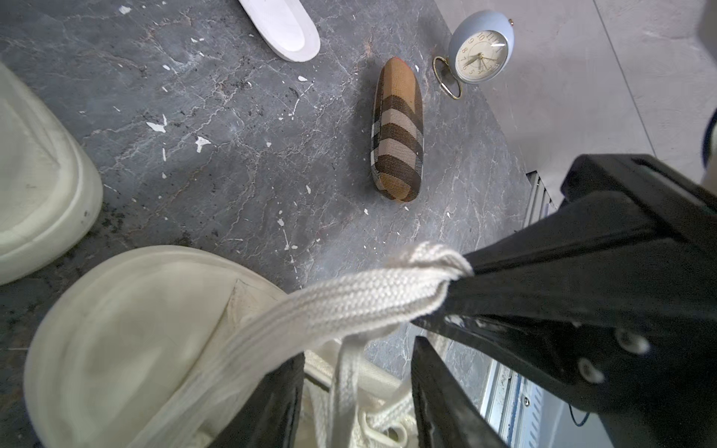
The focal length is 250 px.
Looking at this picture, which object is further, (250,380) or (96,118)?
(96,118)

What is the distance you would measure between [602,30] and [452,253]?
0.576 m

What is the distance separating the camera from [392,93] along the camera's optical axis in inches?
10.07

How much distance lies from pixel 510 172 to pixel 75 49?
1.885 feet

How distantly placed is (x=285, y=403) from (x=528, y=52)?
0.632 meters

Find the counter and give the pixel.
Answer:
[233, 175]

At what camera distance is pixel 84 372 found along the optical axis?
10.6cm

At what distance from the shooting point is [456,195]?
349 mm

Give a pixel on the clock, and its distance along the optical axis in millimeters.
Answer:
(481, 50), 360 millimeters

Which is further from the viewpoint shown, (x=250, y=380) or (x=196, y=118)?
(x=196, y=118)

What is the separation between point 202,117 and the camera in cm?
17.3

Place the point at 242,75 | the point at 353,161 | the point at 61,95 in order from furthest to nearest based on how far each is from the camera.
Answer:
the point at 353,161
the point at 242,75
the point at 61,95

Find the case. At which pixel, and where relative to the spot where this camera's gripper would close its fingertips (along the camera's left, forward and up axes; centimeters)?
[397, 128], offset (-3.8, 14.6, 12.8)

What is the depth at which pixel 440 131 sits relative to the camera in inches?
14.30

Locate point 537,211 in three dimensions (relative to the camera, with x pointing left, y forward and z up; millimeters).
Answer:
(-373, 521, 5)

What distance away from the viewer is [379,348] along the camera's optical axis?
0.708ft

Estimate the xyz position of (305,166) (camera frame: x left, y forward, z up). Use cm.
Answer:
(4.5, 21.4, 3.8)

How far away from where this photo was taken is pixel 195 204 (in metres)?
0.159

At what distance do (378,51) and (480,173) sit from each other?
0.235 m

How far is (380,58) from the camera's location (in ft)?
1.040
